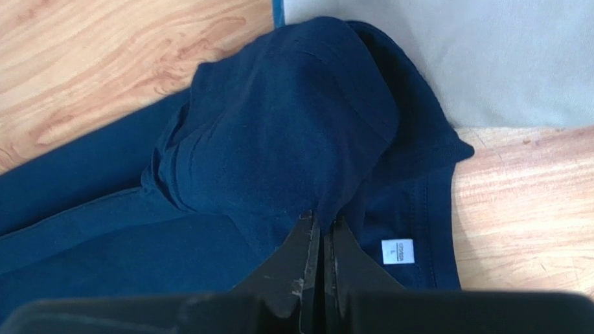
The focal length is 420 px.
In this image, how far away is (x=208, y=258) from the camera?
32.6 centimetres

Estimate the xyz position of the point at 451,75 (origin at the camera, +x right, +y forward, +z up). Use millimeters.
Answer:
(65, 172, 39)

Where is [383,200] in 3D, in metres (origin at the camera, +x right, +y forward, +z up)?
(0.054, 0.253, -0.021)

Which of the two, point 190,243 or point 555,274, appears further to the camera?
point 190,243

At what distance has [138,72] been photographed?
29.6 cm

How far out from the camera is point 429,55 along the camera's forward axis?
17.5 centimetres

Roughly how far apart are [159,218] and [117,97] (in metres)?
0.094

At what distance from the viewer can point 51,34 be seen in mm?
310

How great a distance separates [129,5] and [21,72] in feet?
0.375

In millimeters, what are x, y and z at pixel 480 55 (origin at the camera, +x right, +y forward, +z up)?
(75, 166, 46)

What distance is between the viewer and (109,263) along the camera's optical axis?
0.361m

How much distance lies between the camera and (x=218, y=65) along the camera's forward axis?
25.9 centimetres

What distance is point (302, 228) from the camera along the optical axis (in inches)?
4.82

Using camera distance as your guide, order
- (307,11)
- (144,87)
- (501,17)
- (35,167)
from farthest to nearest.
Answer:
(35,167), (144,87), (307,11), (501,17)

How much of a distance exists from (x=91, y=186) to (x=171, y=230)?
0.072 metres

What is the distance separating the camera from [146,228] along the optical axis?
0.337 meters

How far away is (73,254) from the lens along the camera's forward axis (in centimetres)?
36.9

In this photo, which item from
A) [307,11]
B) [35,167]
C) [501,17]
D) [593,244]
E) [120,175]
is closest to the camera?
[501,17]

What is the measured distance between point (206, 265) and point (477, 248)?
7.86 inches

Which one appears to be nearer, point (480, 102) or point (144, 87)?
point (480, 102)

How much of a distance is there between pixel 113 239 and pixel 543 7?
33.7cm

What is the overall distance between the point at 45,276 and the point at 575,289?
0.421m

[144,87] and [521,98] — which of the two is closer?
[521,98]
